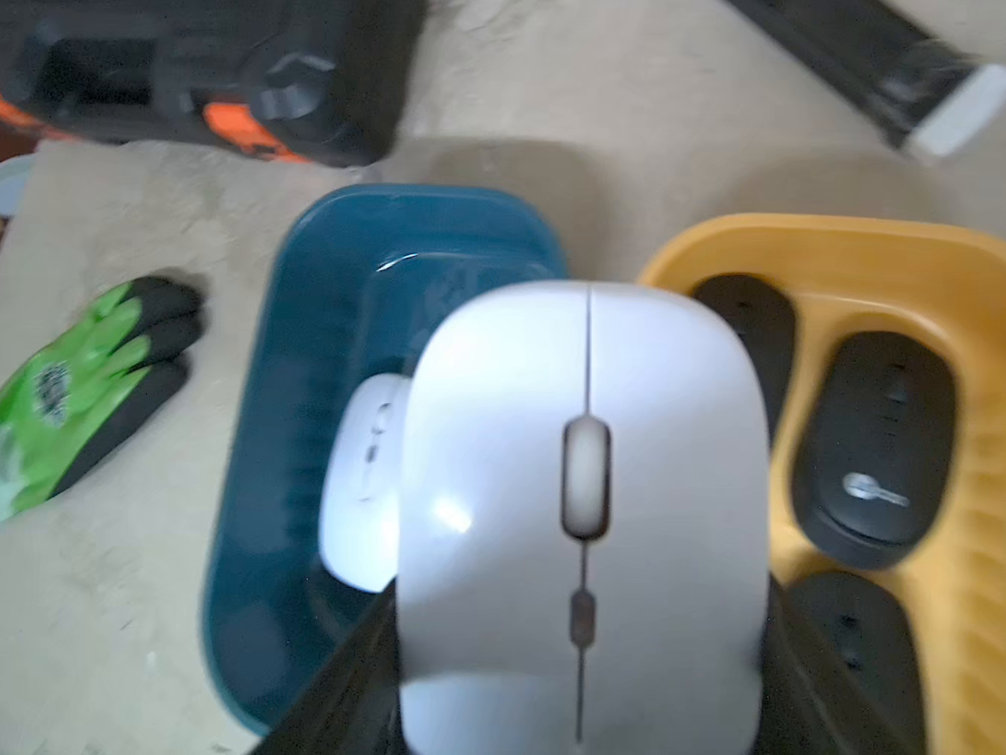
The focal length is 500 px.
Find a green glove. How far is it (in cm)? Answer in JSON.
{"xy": [103, 377], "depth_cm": 34.2}
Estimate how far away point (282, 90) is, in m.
0.27
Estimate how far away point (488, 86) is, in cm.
33.0
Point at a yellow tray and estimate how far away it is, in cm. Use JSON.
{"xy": [998, 582], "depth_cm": 21.2}
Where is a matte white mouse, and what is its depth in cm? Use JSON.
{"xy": [580, 597], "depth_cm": 7.2}
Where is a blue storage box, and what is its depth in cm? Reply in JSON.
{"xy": [391, 252], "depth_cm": 30.8}
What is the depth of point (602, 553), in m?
0.07
